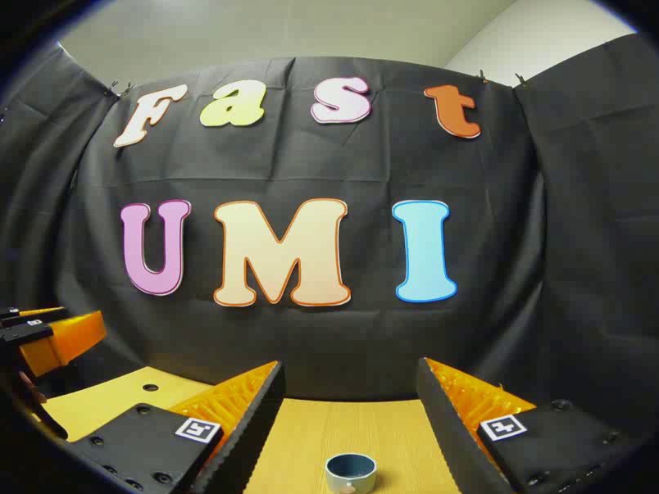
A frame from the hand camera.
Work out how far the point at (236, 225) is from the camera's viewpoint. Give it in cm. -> Depth: 64.7 cm.
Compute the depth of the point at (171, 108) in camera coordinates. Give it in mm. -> 658 mm or so.
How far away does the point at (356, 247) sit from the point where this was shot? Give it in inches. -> The point at (356, 247) sits about 25.5 in away.
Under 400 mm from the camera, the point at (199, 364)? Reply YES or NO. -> NO.
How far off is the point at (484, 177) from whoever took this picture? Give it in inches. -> Approximately 26.6 in.
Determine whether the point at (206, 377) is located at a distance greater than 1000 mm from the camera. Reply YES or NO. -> NO.
